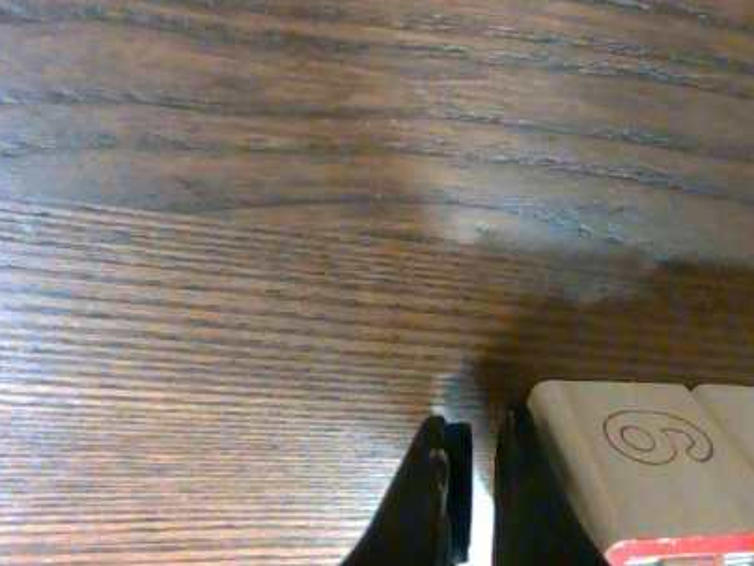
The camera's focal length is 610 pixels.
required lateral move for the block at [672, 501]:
Right.
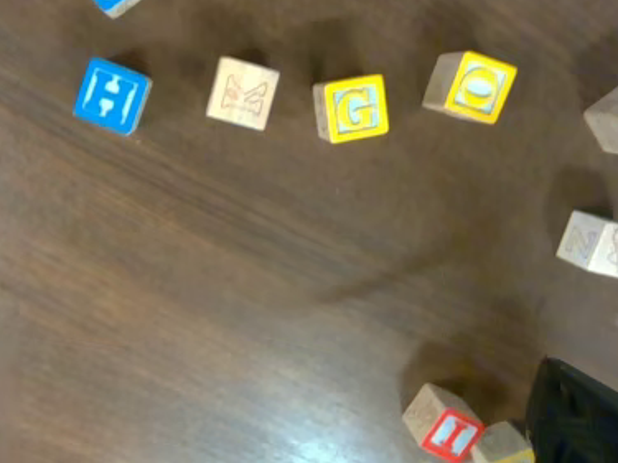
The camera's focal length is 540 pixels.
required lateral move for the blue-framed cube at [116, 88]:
Left.
